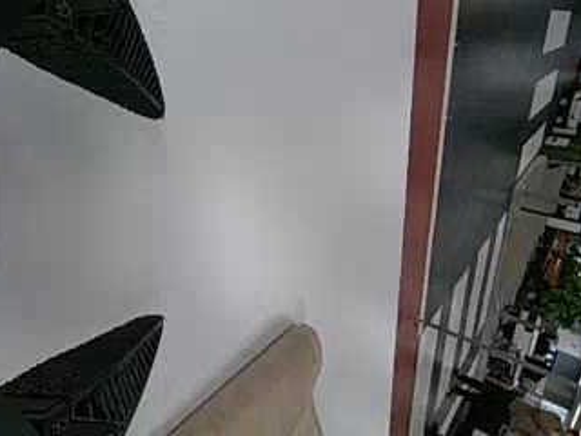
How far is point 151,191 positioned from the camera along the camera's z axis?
0.270 m

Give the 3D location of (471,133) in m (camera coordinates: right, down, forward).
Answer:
(1.710, -0.800, 3.593)

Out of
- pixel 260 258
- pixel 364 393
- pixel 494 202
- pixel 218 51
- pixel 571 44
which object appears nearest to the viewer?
pixel 218 51

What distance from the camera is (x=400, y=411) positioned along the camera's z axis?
13.154ft

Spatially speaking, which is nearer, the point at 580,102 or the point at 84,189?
the point at 84,189

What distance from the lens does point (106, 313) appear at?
0.268 meters

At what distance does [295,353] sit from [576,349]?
15.707 metres

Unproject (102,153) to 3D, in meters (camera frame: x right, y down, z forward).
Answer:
(-0.111, -0.038, 0.241)

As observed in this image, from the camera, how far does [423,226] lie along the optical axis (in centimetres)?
322.9

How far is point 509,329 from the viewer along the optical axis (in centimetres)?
749.8

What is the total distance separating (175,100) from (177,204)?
0.234 ft

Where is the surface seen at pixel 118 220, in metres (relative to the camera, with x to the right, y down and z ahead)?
(-0.109, 0.002, 0.258)

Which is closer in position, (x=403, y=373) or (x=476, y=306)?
(x=403, y=373)

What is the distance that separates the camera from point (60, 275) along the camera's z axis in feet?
0.789

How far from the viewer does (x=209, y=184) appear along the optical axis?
304 millimetres

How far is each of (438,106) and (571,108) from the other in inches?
260.23

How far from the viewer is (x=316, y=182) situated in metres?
0.401

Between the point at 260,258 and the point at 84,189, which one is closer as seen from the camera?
the point at 84,189

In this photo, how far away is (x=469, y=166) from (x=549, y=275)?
26.238ft

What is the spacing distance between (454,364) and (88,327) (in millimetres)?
6169

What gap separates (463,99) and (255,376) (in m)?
3.404

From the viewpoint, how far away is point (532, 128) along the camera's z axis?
597.7 centimetres

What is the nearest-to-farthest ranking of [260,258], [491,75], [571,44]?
[260,258], [491,75], [571,44]
